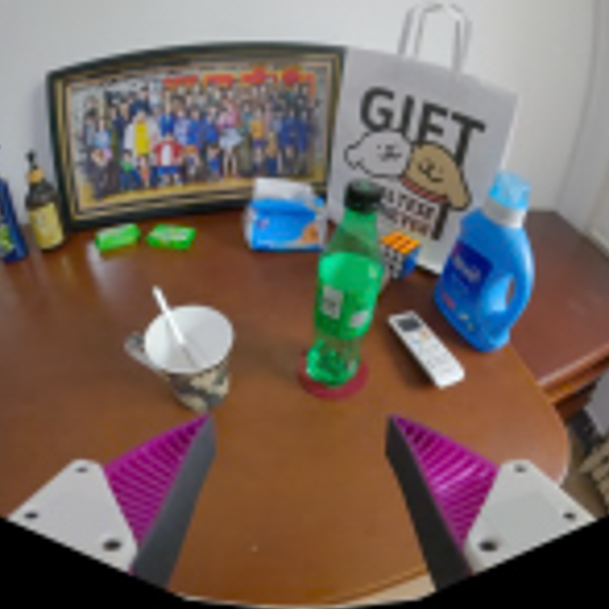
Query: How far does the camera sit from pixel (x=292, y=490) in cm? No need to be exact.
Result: 34 cm
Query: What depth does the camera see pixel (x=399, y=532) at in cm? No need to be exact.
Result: 31 cm
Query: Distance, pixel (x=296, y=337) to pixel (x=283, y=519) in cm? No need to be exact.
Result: 25 cm
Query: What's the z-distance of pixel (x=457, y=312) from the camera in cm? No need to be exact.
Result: 51 cm
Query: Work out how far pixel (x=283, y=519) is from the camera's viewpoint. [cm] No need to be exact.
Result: 31 cm
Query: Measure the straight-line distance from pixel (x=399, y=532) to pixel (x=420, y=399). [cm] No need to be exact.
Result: 18 cm
